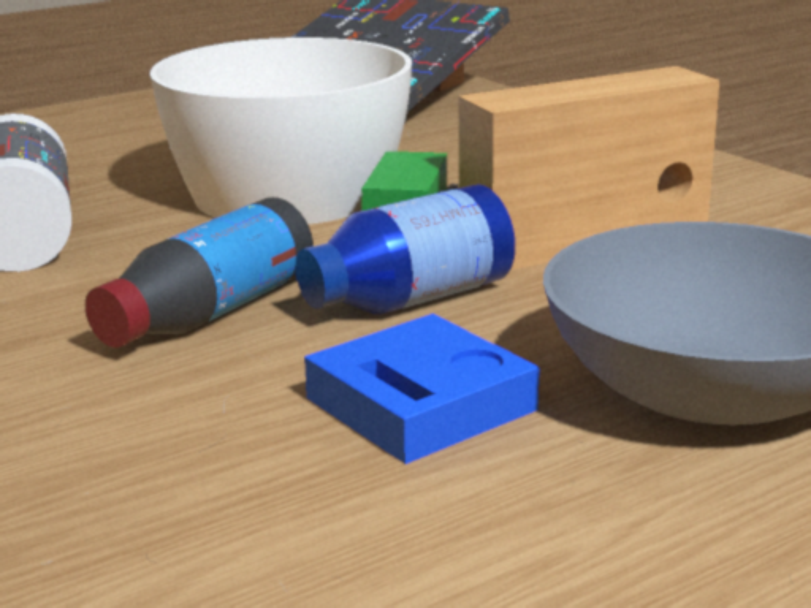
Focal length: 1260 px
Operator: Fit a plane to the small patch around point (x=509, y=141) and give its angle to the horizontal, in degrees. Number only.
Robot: 90
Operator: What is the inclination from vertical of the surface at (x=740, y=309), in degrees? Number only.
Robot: 45
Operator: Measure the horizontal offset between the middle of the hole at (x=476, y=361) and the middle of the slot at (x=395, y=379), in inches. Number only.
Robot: 1.5
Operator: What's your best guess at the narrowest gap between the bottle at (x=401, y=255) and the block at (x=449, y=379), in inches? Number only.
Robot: 1.3
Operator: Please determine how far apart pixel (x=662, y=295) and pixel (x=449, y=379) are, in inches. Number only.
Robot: 5.4
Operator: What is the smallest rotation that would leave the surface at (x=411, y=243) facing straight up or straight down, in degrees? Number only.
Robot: 55
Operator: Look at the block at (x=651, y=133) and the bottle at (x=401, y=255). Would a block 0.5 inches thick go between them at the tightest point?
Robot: no
